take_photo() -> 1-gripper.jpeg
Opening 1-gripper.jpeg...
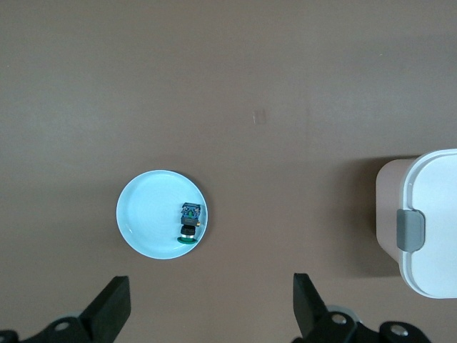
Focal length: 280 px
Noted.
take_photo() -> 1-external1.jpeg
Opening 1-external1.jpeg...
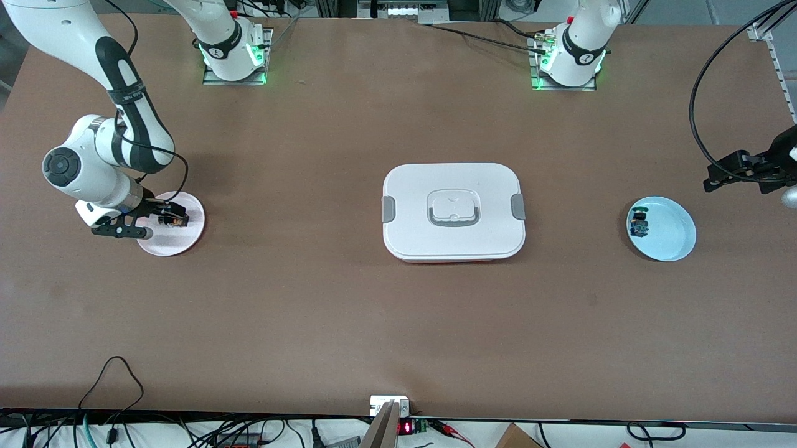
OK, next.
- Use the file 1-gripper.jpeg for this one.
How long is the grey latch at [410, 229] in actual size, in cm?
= 6.8
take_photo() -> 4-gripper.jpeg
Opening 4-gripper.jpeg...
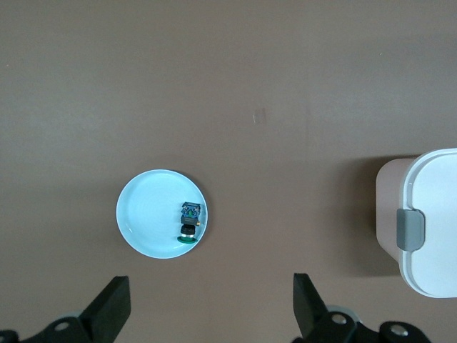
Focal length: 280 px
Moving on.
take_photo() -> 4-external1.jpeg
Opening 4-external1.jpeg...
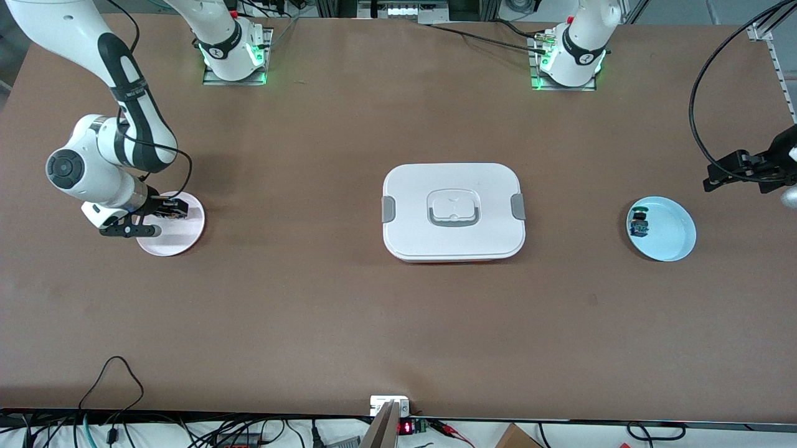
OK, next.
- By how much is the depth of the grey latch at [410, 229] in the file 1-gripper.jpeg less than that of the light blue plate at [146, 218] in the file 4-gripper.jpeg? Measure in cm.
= 15.9
